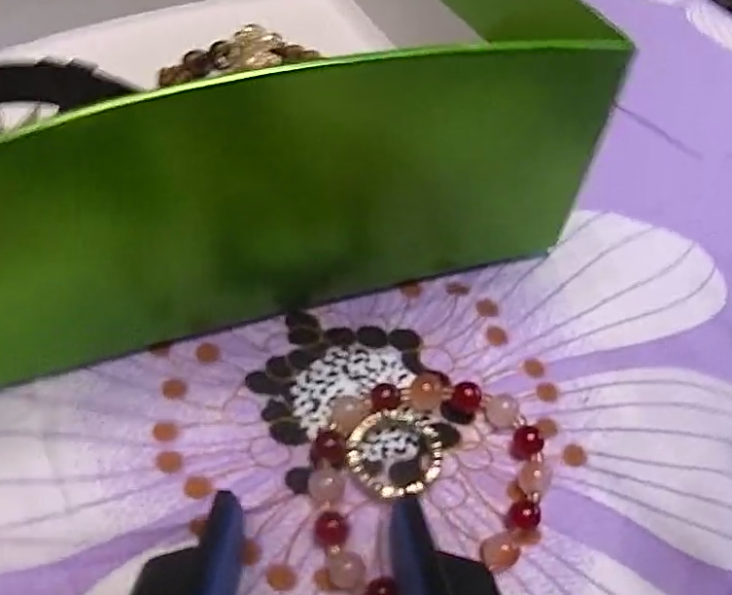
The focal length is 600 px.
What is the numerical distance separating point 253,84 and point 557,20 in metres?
0.09

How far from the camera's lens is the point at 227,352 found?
0.15 metres

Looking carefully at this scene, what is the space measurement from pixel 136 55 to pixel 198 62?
3.8cm

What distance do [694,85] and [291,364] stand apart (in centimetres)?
27.2

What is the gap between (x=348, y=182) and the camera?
12.7cm

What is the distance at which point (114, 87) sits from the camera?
0.612 feet

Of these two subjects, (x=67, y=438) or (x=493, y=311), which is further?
(x=493, y=311)

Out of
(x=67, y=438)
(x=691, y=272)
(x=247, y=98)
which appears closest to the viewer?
(x=247, y=98)

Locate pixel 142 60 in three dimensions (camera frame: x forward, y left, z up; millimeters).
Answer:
(231, 94, 105)

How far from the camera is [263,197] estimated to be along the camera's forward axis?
0.12 m

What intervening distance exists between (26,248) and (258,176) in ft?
0.16

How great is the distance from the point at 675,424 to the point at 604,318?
0.124 feet

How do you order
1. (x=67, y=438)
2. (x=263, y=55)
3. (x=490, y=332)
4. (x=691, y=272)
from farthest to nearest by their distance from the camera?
(x=263, y=55)
(x=691, y=272)
(x=490, y=332)
(x=67, y=438)

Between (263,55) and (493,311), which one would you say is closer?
(493,311)

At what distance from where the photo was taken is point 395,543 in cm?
11.5

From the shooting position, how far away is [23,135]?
8.6 cm

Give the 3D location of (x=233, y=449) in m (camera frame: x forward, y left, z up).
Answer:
(0.132, 0.030, -0.035)

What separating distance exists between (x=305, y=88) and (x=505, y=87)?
0.145 ft

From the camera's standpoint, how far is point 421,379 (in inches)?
5.88

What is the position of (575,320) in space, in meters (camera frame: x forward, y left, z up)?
(0.166, -0.061, -0.006)

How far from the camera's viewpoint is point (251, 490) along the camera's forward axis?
0.417ft

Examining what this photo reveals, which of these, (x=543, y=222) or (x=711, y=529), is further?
(x=543, y=222)

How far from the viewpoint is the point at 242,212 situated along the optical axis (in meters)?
0.12
